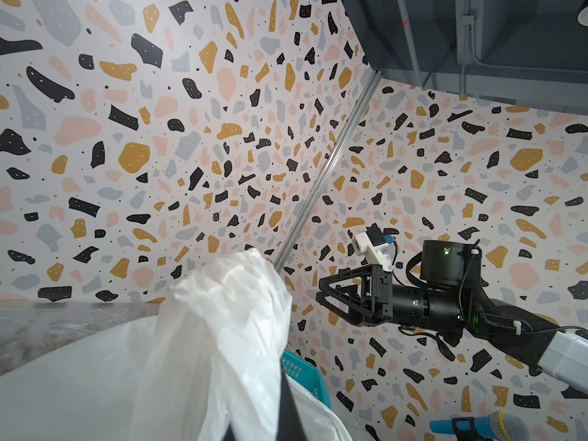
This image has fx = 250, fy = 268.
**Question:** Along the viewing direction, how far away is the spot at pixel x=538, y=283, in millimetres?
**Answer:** About 660 mm from the camera.

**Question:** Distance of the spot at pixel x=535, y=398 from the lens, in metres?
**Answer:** Roughly 0.605 m from the viewpoint.

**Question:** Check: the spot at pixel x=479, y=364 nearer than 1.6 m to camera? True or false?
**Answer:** True

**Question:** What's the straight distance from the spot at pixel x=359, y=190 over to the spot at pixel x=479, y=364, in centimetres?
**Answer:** It's about 56.0 cm.

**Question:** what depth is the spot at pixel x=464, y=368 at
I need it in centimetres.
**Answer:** It's roughly 67.4 cm from the lens.

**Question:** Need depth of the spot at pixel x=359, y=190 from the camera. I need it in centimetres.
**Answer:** About 91.6 cm.

